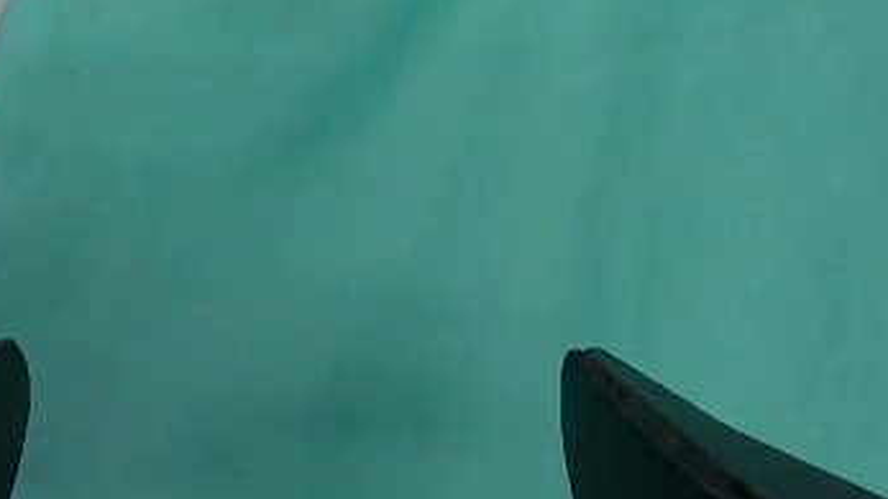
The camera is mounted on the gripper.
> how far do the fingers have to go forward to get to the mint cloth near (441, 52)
Along the tool axis, the mint cloth sits beyond the tool tip by 12.2 centimetres.
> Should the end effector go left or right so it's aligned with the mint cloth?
Relative to the end effector, the mint cloth falls on the right.
